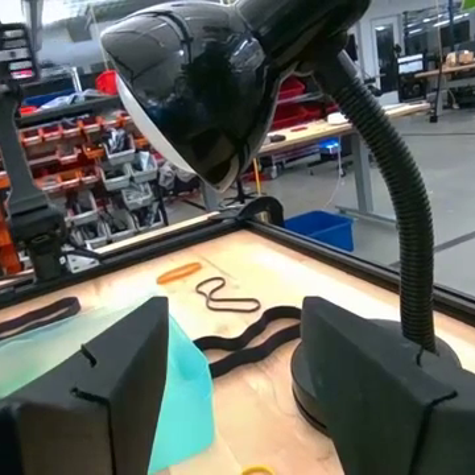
What planar nudge makes the fingers point straight at the desk lamp located at x=203, y=54 in cm? A rough figure will do. Answer in a sentence.
The offset is 0 centimetres left and 7 centimetres up.
How far forward must the end effector still travel before its fingertips draw level with the desk lamp located at x=203, y=54 in cm? A rough figure will do. Tell me briefly.
Around 18 centimetres to go.
